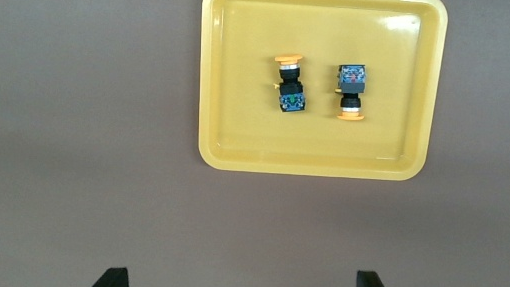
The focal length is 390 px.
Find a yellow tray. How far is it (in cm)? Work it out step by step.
Location: (387, 31)
Opposite edges: (201, 72), (436, 88)
Size in the image = √((436 − 201)² + (88 − 72)²) = 236 px
True size ≈ 33.5 cm
Depth = focal length × true size / size in the image = 390 × 33.5 / 236 = 55.4 cm
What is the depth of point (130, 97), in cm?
57.1
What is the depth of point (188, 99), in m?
0.572
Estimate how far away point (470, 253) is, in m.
0.630
